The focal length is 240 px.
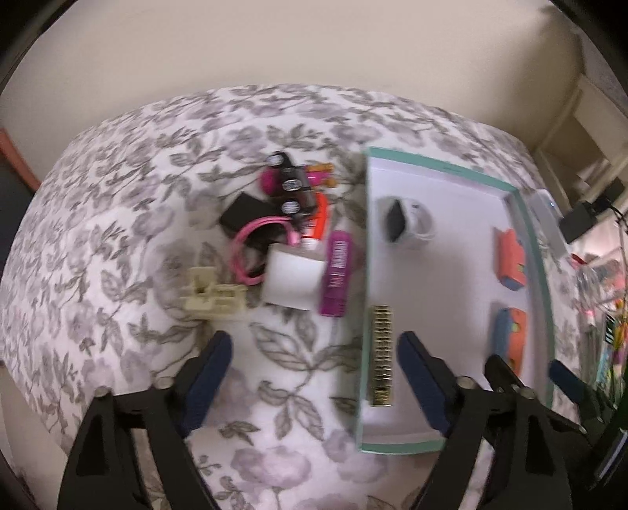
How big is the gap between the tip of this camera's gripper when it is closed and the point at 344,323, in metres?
0.077

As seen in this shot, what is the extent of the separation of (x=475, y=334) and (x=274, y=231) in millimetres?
217

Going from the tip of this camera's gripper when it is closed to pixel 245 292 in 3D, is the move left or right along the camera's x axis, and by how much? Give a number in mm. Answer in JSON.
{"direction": "left", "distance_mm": 59}

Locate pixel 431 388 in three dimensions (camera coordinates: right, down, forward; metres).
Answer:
(0.046, 0.046, 0.077)

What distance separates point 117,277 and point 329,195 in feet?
0.875

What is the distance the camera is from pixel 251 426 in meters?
0.166

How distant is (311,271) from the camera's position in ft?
0.593

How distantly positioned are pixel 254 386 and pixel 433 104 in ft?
1.795

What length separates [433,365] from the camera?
0.084 metres

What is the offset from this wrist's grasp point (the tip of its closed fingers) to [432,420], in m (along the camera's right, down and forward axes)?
(0.046, 0.023, -0.060)

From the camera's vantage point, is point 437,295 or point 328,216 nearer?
point 437,295

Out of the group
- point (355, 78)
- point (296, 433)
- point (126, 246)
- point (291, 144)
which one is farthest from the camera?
point (355, 78)

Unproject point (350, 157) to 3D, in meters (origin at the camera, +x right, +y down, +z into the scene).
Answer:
(0.047, -0.140, 0.277)

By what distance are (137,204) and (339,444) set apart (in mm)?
364

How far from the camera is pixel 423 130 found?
0.310m

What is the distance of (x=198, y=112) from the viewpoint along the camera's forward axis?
336 millimetres

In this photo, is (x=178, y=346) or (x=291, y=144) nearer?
(x=178, y=346)

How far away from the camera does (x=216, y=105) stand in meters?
0.341

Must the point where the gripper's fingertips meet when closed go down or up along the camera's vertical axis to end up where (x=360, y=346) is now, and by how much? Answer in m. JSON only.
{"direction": "down", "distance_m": 0.031}

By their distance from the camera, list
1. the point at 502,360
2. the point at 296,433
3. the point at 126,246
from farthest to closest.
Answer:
the point at 126,246 > the point at 296,433 > the point at 502,360

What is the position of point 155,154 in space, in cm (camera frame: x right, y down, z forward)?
(-25.5, -18.6, 29.5)

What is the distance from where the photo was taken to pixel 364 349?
16.6cm

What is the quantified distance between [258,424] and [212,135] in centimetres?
37.5

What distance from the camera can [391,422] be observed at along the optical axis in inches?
6.54

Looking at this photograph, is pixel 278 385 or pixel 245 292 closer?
pixel 278 385

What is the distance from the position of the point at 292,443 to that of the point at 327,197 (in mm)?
242

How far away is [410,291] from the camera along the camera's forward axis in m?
0.210
